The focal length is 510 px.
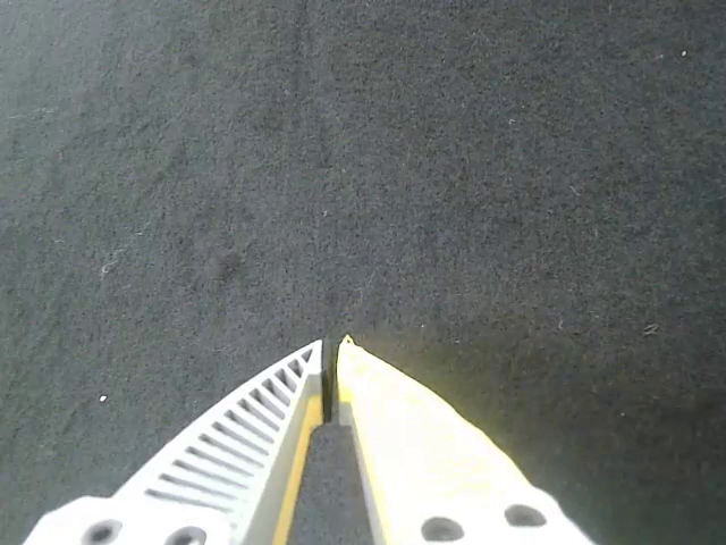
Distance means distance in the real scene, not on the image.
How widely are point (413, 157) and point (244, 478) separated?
13.8 cm

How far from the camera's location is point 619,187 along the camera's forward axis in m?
0.169

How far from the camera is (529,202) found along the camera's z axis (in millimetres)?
175

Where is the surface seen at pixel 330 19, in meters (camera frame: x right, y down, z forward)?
(-0.009, -0.109, 0.228)

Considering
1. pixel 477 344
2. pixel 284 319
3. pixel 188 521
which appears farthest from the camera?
pixel 284 319

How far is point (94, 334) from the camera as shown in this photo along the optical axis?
0.668 ft

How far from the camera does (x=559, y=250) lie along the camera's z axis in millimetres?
167

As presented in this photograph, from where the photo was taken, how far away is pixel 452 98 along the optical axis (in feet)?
0.649

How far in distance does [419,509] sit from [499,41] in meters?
0.182

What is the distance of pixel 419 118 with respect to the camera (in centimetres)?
19.8

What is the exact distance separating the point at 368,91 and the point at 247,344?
0.111 m

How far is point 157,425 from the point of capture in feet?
0.605

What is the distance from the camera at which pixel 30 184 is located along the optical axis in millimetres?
240

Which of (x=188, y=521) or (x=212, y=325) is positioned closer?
(x=188, y=521)

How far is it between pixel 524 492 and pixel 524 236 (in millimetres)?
107

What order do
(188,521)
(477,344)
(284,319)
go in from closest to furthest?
(188,521), (477,344), (284,319)

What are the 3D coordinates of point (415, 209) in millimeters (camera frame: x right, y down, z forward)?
(23, -21, 185)

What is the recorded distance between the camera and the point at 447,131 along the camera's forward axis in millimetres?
193

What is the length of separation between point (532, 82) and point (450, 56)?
0.112 feet

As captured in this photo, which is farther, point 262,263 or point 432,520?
point 262,263

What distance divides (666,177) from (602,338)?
58 mm

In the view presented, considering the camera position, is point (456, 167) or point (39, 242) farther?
point (39, 242)

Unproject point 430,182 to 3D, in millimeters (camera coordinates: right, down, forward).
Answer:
(29, -31, 188)
